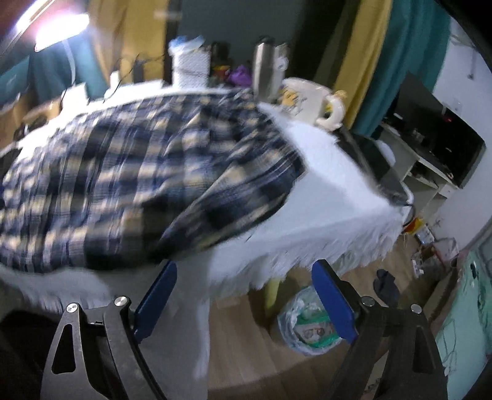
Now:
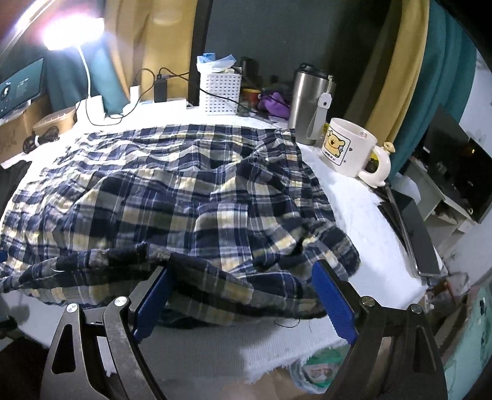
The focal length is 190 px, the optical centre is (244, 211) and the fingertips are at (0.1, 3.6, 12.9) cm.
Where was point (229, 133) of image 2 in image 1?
[198, 97]
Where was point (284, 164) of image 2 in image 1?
[242, 110]
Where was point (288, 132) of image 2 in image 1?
[247, 91]
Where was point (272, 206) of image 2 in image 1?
[230, 136]
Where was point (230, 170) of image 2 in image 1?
[195, 114]
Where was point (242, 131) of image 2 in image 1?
[209, 95]
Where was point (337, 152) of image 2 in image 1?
[293, 103]
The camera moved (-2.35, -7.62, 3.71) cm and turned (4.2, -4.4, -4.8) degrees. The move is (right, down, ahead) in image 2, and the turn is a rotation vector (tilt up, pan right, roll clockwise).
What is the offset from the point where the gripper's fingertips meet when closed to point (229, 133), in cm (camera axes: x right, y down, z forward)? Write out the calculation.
Same point in image 1: (198, 97)
Lens distortion: too large to triangulate
Estimated depth ≈ 31.9 cm
Right of the camera ≈ -2.6 cm
Down from the camera ≈ -13.9 cm
Offset = (right, down, depth) - fingertips = (-2.6, -13.9, 31.9) - (0.1, 3.6, 12.9) = (-2.7, -17.5, 19.0) cm
Is that point where the fingertips would close? no
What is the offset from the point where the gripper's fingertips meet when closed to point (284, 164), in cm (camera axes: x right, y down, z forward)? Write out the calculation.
Same point in image 1: (242, 110)
Lens distortion: too large to triangulate
Estimated depth ≈ 24.9 cm
Right of the camera ≈ 5.5 cm
Down from the camera ≈ -6.4 cm
Offset = (right, down, depth) - fingertips = (5.5, -6.4, 24.9) - (0.1, 3.6, 12.9) = (5.4, -10.0, 12.0) cm
Is that point where the fingertips would close? no
